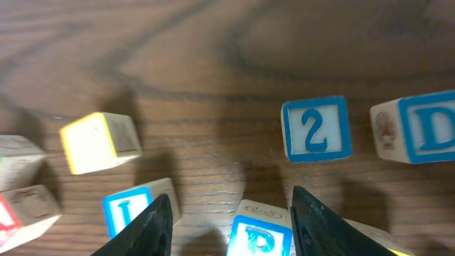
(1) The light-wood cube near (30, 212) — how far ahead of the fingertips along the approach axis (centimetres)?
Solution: Looks like 4 centimetres.
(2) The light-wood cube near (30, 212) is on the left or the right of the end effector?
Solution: I'm going with left.
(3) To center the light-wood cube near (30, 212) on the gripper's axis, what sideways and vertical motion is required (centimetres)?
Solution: You'd move 13 centimetres to the left and 5 centimetres down.
